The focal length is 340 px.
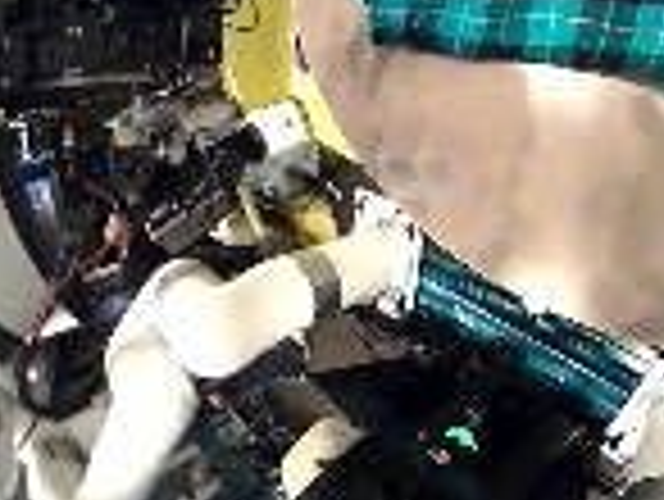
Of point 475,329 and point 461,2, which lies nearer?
point 461,2

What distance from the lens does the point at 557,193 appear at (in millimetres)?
244

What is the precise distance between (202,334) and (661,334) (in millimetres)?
424

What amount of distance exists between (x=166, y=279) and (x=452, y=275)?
357mm

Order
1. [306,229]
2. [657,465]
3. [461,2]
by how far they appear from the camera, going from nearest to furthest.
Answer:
[657,465] < [461,2] < [306,229]

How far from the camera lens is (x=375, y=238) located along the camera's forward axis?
47.8cm

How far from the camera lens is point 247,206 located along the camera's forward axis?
1576mm

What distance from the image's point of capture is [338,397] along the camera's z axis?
1.310ft

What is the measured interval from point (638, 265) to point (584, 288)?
53 mm

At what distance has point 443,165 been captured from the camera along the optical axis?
332 mm

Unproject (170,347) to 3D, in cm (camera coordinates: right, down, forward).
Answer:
(-17.8, 10.2, 35.6)

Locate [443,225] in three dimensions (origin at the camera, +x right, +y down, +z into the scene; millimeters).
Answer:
(118, -28, 354)

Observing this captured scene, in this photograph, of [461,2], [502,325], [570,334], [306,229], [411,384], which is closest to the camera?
[461,2]

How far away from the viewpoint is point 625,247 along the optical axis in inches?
8.08

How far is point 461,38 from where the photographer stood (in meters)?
0.261

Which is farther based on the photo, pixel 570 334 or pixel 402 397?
pixel 402 397

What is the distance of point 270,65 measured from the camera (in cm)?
98.5

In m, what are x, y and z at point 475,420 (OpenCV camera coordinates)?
(0.147, 0.183, 0.318)

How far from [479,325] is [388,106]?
300 mm

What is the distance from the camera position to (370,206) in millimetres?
513

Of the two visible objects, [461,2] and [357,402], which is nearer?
[461,2]

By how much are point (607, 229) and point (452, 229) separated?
6.17 inches

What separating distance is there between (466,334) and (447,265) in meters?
0.101
